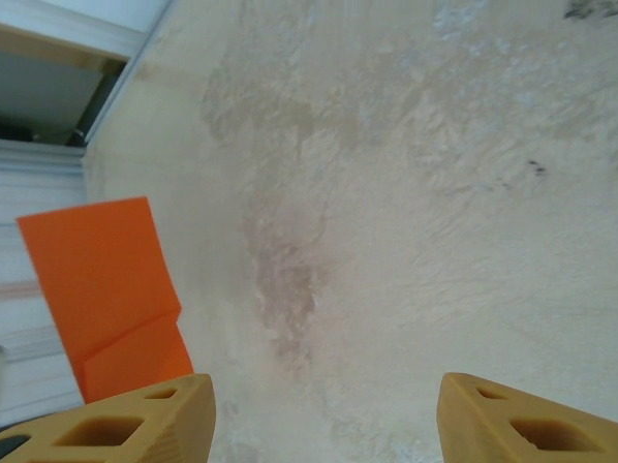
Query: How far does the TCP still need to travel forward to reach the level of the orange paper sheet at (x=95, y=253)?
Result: 0.185 m.
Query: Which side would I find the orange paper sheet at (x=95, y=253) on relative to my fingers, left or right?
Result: Left.
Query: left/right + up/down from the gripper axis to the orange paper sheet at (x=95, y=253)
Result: 0.167 m left and 0.063 m down.
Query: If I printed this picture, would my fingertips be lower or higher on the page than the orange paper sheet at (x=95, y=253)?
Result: Lower.
